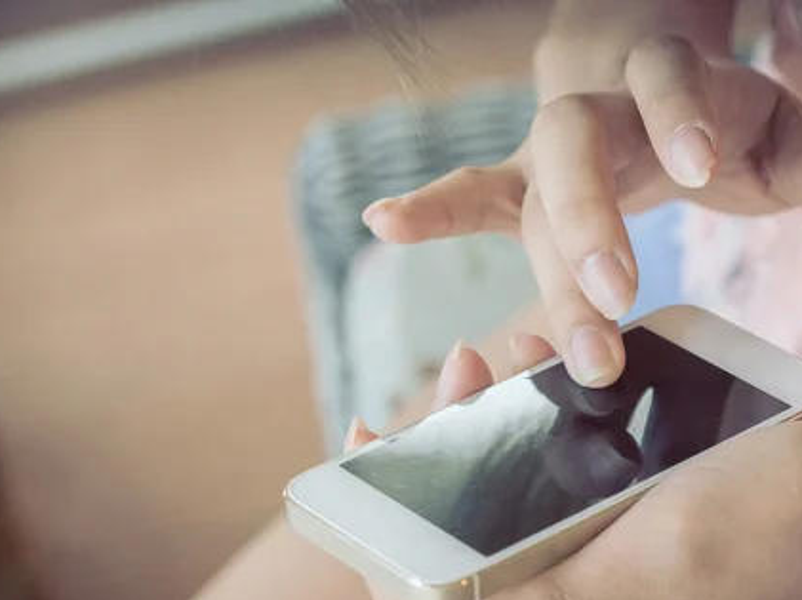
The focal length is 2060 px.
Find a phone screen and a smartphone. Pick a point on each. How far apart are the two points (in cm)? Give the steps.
Phone screen: pixel (561, 442), depth ≈ 48.4 cm
Smartphone: pixel (545, 460), depth ≈ 47.9 cm
Offset in the image plane ≈ 0.5 cm
Depth offset = 48.4 − 47.9 = 0.5 cm
Total distance = √(offset in the image plane² + depth offset²) = √(0.5² + 0.5²) = 0.7 cm
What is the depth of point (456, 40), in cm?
47.6
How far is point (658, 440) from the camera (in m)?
0.48
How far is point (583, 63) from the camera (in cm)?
50.2
